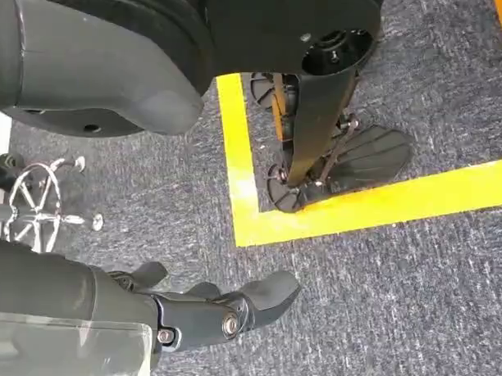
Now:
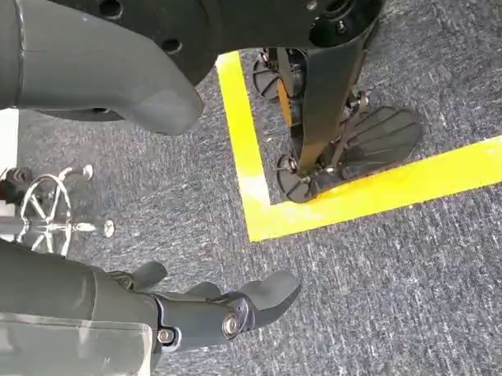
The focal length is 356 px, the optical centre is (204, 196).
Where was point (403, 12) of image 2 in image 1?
[402, 34]
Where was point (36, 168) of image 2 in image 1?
[28, 155]
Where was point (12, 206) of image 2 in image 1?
[1, 192]
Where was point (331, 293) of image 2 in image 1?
[311, 303]
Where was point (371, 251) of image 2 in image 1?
[352, 266]
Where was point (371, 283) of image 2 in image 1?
[351, 296]
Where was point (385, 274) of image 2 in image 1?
[365, 289]
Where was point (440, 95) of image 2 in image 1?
[431, 119]
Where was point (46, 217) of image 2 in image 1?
[35, 206]
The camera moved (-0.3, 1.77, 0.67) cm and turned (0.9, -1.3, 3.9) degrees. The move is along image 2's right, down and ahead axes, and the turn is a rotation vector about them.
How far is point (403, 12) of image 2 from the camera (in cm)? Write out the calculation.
Same point in image 1: (402, 34)
Lens distortion: small
With the camera's turn undone = (402, 34) rotated by (-0.9, 1.3, -3.9) degrees = (400, 25)
Disparity in y = 25 - 12 = 13 px
Pixels from centre = 25 - 196 = -171 px
Depth = (focal length * move down - pixels from centre * move ahead) / disparity = (356 * 1.77 - (-171) * 0.67) / 13 = (630.12 - (-114.57)) / 13 = 744.69 / 13 = 57.3 cm
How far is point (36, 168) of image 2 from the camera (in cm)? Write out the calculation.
Same point in image 1: (28, 155)
Lens distortion: small
With the camera's turn undone = (28, 155) rotated by (-0.9, 1.3, -3.9) degrees = (36, 173)
Disparity in y = 173 - 168 = 5 px, too small to triangulate
Depth ~ 116.7 cm
